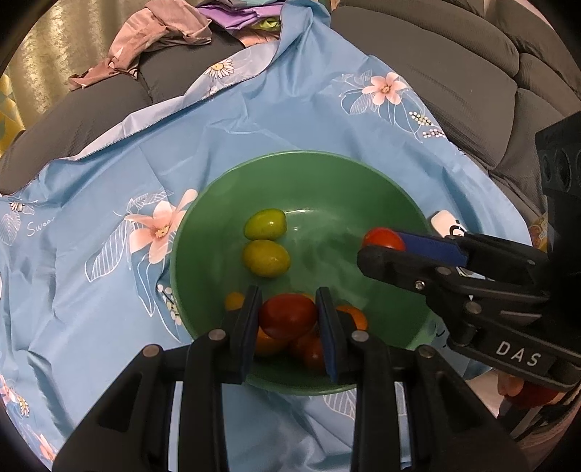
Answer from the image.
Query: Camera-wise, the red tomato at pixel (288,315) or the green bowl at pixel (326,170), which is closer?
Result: The red tomato, I think.
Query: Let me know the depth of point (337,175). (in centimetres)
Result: The camera is 21.7 cm from point (337,175).
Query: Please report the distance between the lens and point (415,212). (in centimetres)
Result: Point (415,212) sits about 17.0 cm away.
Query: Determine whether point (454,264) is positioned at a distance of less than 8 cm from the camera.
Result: no
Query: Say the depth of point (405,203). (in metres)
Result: About 0.179 m.
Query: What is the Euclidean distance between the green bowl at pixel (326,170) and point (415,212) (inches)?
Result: Best guess: 3.8 in.
